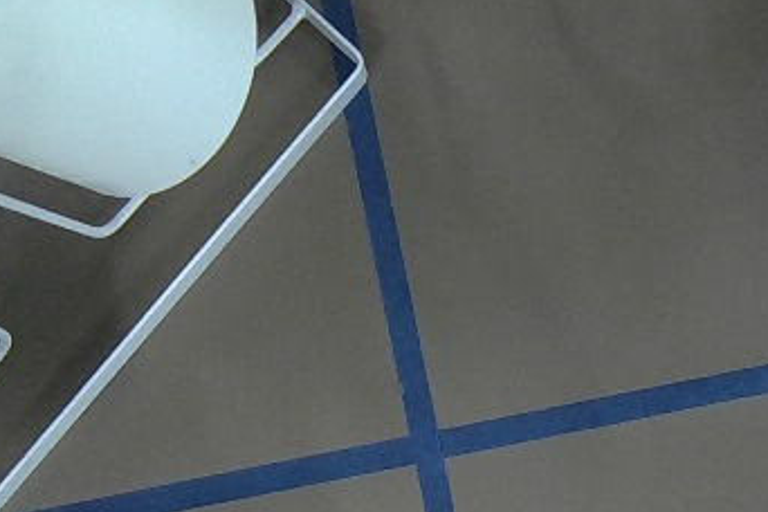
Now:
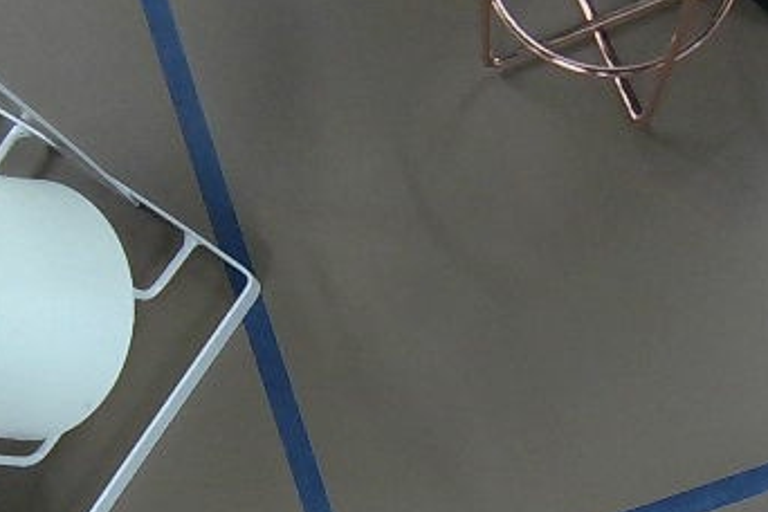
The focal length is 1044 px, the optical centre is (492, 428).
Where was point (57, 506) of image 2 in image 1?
[121, 290]
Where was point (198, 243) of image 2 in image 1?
[306, 15]
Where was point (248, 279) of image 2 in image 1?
[356, 64]
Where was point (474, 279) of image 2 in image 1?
[602, 98]
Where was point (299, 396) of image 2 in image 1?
[397, 202]
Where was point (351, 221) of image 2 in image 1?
[475, 14]
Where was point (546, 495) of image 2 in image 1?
[649, 343]
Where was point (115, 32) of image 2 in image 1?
out of view
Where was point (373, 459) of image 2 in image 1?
[469, 281]
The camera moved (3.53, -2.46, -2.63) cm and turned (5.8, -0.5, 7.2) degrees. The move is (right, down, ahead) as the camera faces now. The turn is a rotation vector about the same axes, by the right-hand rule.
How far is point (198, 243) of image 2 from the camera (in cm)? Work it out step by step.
Match in image 1: (306, 15)
Lens distortion: small
Corrected for the turn = (306, 15) rotated by (-5.8, 0.5, -7.2) degrees = (279, 158)
Shift in y = 158 - 243 = -85 px
Pixels from centre = 158 - 428 = -270 px
Depth = (focal length * move down - pixels from centre * move ahead) / shift = (1044 * (-2.46) - (-270) * (-2.63)) / (-85) = (-2568.24 - 710.1) / (-85) = -3278.34 / (-85) = 38.6 cm
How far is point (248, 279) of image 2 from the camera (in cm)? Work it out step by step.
Match in image 1: (356, 64)
Lens distortion: small
Corrected for the turn = (356, 64) rotated by (-5.8, 0.5, -7.2) degrees = (332, 197)
Shift in x = 332 - 248 = 84 px
Pixels from centre = 332 - 492 = -160 px
Depth = (focal length * move right - pixels from centre * move ahead) / shift = (1044 * 3.53 - (-160) * (-2.63)) / 84 = (3685.32 - 420.8) / 84 = 3264.52 / 84 = 38.9 cm
